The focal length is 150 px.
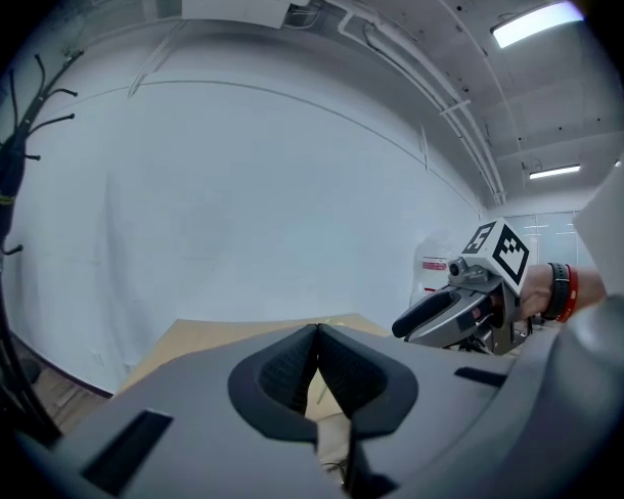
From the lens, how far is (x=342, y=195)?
1023 millimetres

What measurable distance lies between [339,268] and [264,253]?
1.593ft

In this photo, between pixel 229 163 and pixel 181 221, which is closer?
pixel 181 221

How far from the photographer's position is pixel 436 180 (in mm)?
1612

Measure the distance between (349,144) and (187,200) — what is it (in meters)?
1.17

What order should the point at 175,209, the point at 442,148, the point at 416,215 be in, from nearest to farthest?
the point at 175,209 < the point at 416,215 < the point at 442,148

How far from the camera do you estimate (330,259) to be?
981 mm

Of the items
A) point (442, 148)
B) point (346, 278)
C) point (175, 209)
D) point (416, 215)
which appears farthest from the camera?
point (442, 148)

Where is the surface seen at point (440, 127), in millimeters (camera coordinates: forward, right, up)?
(1889, 2358, 2290)

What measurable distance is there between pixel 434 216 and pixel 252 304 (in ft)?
6.75

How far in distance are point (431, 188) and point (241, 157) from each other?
6.634ft

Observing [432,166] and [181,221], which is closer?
[181,221]

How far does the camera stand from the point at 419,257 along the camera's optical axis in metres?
1.31

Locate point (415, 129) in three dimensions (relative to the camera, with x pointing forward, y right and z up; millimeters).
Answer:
(1520, 1381, 1629)

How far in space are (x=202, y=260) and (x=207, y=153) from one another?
1.936 feet

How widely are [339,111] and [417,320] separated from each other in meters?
1.53

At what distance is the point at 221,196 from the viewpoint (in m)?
0.74

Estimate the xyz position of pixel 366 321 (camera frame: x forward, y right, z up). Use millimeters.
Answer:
(911, 351, -468)

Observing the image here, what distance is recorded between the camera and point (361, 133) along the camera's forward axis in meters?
1.12

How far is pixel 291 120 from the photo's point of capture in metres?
0.88

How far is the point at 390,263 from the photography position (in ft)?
3.92

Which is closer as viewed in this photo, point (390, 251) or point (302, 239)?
point (302, 239)

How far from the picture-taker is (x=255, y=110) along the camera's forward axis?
78.9 centimetres
